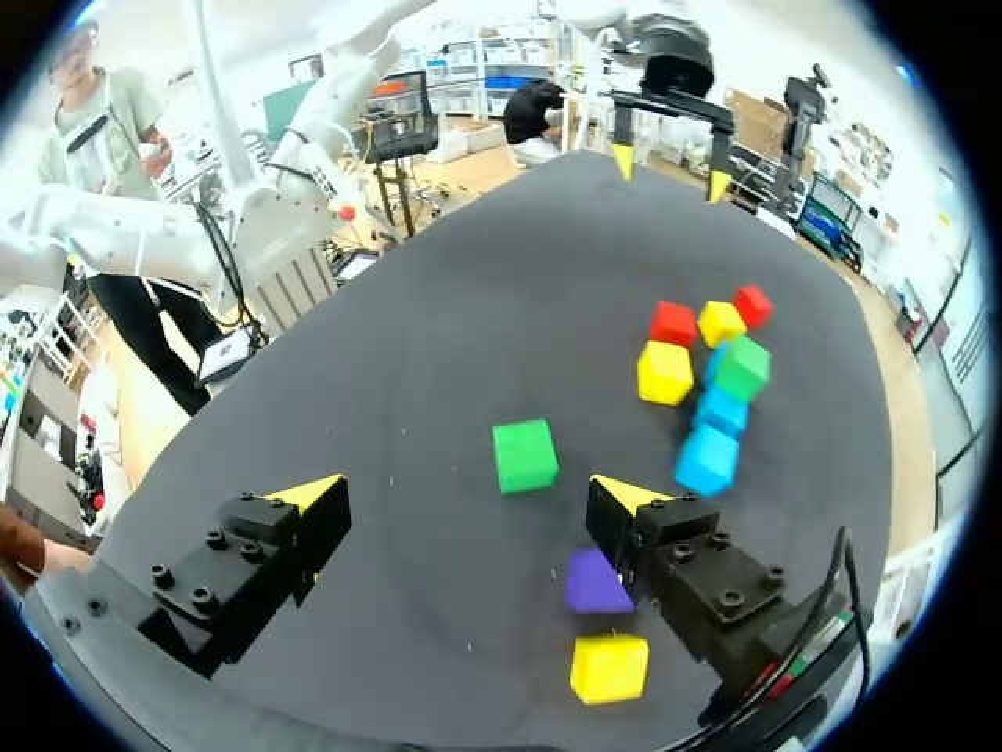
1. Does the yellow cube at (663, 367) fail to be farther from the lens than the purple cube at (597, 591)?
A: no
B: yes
A
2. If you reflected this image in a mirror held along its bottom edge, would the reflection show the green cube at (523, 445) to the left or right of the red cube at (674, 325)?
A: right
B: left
B
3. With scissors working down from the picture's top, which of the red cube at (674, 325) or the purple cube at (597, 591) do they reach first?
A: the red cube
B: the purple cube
A
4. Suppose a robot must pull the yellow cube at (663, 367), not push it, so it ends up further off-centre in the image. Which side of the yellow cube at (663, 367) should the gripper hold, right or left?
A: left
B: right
B
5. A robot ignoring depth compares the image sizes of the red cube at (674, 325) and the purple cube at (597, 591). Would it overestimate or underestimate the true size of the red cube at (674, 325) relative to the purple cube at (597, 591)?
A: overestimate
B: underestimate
B
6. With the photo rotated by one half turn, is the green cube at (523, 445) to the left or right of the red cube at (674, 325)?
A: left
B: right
B
